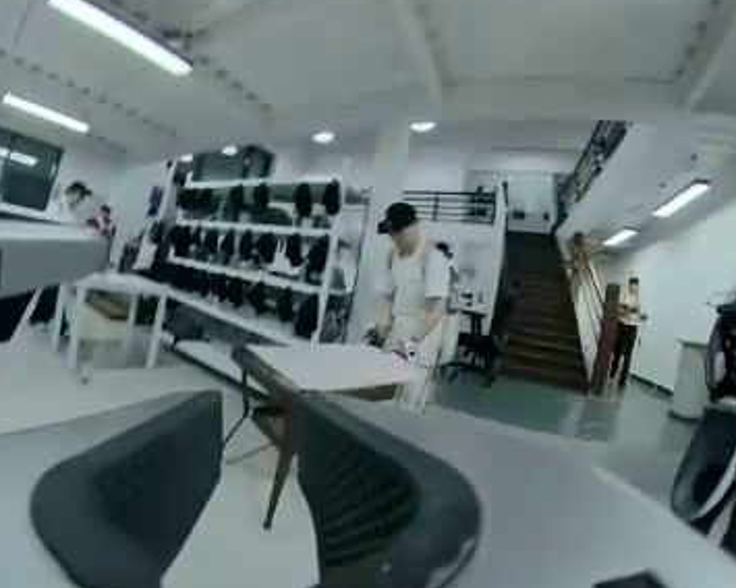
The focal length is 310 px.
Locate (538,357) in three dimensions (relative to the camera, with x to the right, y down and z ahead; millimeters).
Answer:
(2242, 854, 4221)

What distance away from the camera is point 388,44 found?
1.930 meters

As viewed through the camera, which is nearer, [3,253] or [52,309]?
[3,253]

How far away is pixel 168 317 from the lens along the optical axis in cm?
306.8

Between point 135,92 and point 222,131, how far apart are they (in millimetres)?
1212

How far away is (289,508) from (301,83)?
3160mm

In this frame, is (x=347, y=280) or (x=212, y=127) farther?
(x=212, y=127)

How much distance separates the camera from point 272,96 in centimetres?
265.9

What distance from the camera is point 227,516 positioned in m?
1.172

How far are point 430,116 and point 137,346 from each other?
348.1cm

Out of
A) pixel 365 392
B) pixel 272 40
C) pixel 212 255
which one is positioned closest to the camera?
pixel 365 392

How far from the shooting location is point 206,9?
4.667 feet

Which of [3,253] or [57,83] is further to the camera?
[57,83]

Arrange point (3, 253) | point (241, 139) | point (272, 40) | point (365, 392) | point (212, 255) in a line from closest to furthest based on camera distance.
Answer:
point (3, 253), point (365, 392), point (272, 40), point (212, 255), point (241, 139)

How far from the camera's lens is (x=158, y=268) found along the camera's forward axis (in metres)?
2.849

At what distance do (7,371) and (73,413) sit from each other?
0.682 meters

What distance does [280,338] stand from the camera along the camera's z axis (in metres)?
2.289

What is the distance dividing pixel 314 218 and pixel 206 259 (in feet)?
3.717

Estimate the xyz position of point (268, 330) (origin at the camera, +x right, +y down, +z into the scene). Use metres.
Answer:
(-0.735, 0.291, 2.313)

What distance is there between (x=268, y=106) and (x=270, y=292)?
6.889 feet

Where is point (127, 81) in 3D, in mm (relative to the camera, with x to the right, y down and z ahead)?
(-2428, -2252, 2152)

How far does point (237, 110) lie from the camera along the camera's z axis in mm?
2584

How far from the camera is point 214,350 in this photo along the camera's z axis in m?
2.815
